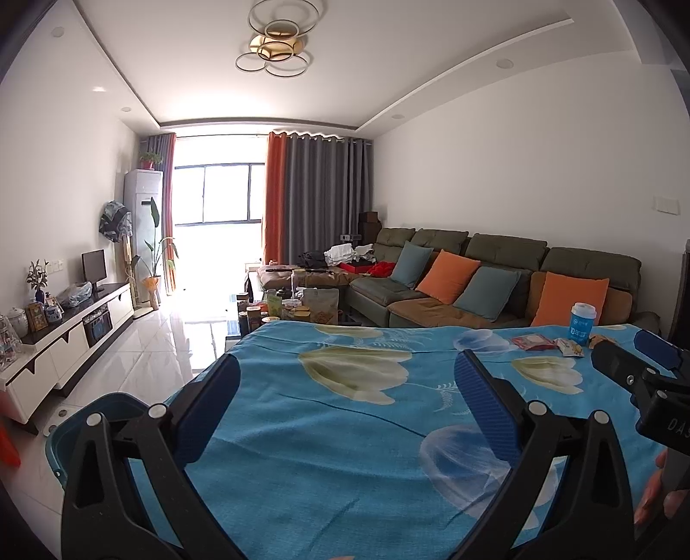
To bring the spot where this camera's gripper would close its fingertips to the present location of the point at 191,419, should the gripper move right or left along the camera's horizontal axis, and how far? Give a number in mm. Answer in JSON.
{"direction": "left", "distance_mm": 48}

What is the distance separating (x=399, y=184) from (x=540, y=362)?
3.262 meters

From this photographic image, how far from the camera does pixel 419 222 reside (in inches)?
114.82

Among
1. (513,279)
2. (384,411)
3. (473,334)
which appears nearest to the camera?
(384,411)

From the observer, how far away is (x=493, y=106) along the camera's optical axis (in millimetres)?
1695

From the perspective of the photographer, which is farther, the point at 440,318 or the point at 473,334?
the point at 440,318

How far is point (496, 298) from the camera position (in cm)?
145.4

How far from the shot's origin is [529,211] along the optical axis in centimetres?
158.8

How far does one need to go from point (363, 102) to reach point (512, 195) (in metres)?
2.003

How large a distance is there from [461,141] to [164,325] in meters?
3.459

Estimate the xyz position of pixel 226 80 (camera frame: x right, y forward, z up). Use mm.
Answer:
(-1168, 1831, 1904)

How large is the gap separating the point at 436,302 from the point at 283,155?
2917mm

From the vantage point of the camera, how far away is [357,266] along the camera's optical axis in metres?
2.939

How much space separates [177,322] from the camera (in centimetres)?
230.6

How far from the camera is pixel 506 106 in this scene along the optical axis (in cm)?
157.8

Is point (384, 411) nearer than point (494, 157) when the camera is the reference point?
Yes

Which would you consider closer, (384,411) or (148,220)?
(384,411)

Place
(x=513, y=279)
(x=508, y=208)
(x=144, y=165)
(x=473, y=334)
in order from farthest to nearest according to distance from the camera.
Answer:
(x=144, y=165)
(x=508, y=208)
(x=513, y=279)
(x=473, y=334)

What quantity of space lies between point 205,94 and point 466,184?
2841 millimetres

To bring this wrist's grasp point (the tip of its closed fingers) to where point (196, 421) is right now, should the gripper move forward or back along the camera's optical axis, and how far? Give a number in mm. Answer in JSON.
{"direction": "back", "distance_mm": 65}

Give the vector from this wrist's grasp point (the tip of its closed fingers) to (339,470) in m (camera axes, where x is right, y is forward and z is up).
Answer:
(-0.006, 0.045, -0.123)

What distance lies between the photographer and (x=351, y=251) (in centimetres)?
311.8

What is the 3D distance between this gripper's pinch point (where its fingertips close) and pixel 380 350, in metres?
0.295

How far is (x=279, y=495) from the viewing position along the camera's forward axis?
144 millimetres

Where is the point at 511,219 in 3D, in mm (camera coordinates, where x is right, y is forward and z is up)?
(1282, 1755, 458)

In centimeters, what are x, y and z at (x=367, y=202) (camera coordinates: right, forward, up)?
(30.5, 398.3, 116.4)

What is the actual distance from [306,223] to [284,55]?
2.430 m
